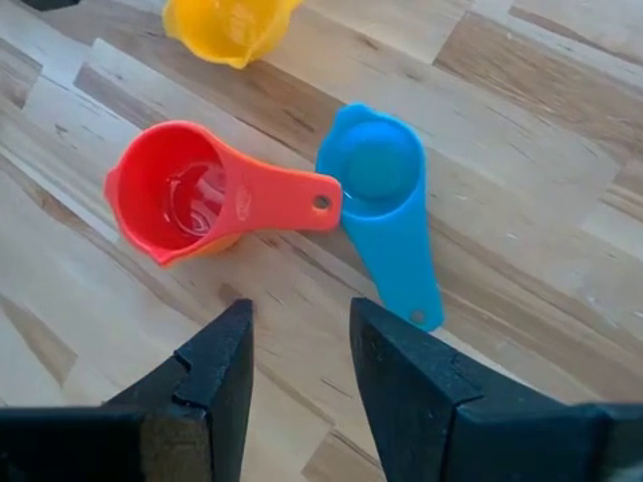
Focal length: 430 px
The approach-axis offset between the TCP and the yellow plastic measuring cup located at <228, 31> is 24.8cm.
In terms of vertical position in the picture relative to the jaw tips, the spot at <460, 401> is further down.
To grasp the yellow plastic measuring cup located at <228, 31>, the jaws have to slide left.
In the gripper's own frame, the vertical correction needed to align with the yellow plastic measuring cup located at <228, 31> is 9.0cm up.
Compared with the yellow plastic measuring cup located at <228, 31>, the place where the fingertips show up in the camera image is lower.
